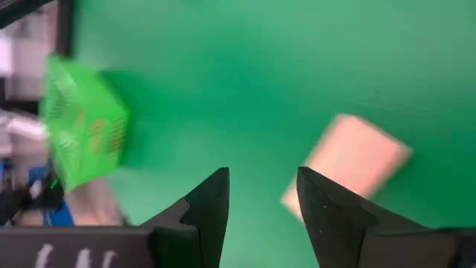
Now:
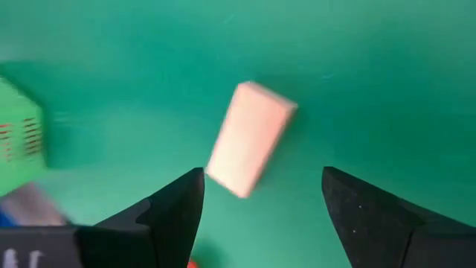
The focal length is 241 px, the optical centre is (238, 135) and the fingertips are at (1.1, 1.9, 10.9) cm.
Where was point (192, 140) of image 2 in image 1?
[270, 164]
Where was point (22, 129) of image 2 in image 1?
[111, 129]
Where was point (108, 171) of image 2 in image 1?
[174, 179]
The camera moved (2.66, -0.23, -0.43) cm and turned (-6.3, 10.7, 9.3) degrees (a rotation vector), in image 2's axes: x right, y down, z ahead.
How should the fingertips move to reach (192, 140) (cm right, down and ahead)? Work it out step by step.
Match in image 1: (270, 164)
Lens distortion: small
Without the rotation = (270, 164) rotated by (6.3, -10.7, -9.3) degrees = (227, 135)
Disparity in x = 227 - 192 = 35 px
Pixels from centre = 227 - 238 = -11 px
Depth = (focal length · move right - pixels from centre · move ahead) / disparity = (241 · 2.66 - (-11) · (-0.43)) / 35 = (641.06 - 4.73) / 35 = 636.33 / 35 = 18.2 cm
Right of the camera = (x - centre x) · depth / focal length = (192 - 238) · 18.2 / 241 = -3.5 cm
Down from the camera = (y - centre y) · depth / focal length = (140 - 135) · 18.2 / 241 = 0.4 cm
From the fingertips = (right, down, depth) - fingertips = (-3.5, 0.4, 18.2) - (1.1, 1.9, 10.9) = (-4.6, -1.5, 7.3) cm
Would the fingertips close on that exact spot? no
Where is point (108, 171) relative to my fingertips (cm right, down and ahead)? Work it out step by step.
Match in image 1: (174, 179)
Lens distortion: small
Without the rotation = (174, 179) rotated by (6.3, -10.7, -9.3) degrees = (131, 168)
Disparity in x = 131 - 108 = 23 px
Pixels from centre = 131 - 238 = -107 px
Depth = (focal length · move right - pixels from centre · move ahead) / disparity = (241 · 2.66 - (-107) · (-0.43)) / 23 = (641.06 - 46.01) / 23 = 595.05 / 23 = 25.9 cm
Right of the camera = (x - centre x) · depth / focal length = (108 - 238) · 25.9 / 241 = -14.0 cm
Down from the camera = (y - centre y) · depth / focal length = (171 - 135) · 25.9 / 241 = 3.9 cm
From the fingertips = (right, down, depth) - fingertips = (-14.0, 3.9, 25.9) - (1.1, 1.9, 10.9) = (-15.1, 2.0, 15.0) cm
Would the fingertips close on that exact spot? no
